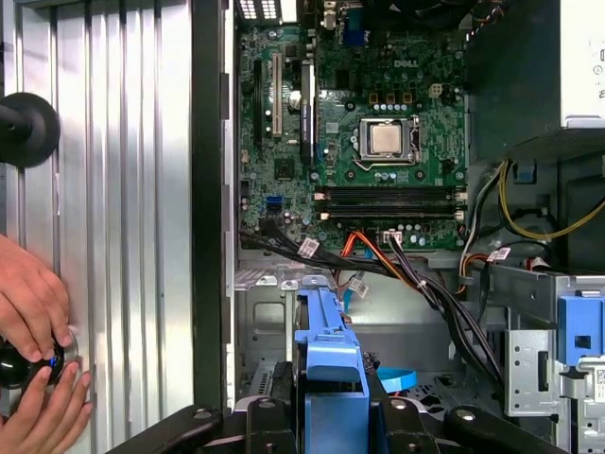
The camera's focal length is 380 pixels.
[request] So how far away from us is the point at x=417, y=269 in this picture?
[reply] 0.41 metres
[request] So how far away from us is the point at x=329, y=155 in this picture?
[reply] 0.40 metres
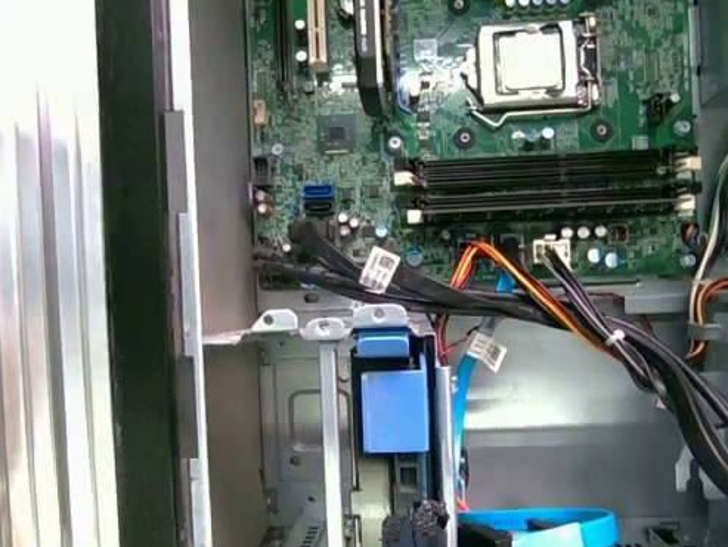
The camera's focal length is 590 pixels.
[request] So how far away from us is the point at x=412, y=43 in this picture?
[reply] 0.33 metres
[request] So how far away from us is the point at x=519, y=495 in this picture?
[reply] 0.33 metres
